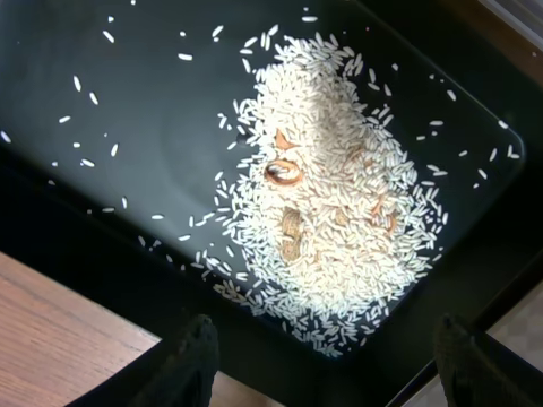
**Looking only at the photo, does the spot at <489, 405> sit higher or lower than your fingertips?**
The spot at <489, 405> is lower in the photo.

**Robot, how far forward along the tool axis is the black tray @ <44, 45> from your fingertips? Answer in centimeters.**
Ignoring sideways offset, the black tray @ <44, 45> is ahead of the fingertips along the gripper's axis by 11.2 cm.

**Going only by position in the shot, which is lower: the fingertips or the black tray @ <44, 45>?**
In the shot, the fingertips appear lower than the black tray @ <44, 45>.

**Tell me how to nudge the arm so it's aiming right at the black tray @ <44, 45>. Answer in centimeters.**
Lining the jaws up with the black tray @ <44, 45> requires a translation of 12.8 cm to the left and 6.4 cm up.

